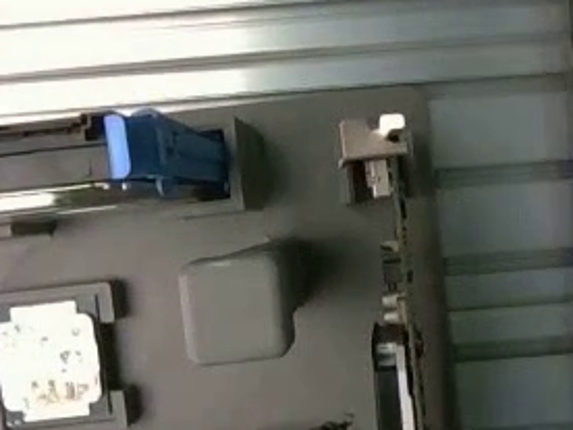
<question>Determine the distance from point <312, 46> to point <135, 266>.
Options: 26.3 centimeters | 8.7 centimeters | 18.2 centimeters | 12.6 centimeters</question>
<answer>12.6 centimeters</answer>
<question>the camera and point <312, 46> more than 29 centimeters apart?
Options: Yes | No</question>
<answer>Yes</answer>
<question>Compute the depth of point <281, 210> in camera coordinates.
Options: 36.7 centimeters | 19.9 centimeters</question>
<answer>36.7 centimeters</answer>
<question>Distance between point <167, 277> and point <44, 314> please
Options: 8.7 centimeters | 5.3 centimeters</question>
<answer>5.3 centimeters</answer>
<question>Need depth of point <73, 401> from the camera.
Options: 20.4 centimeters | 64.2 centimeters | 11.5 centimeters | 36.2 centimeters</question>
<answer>36.2 centimeters</answer>
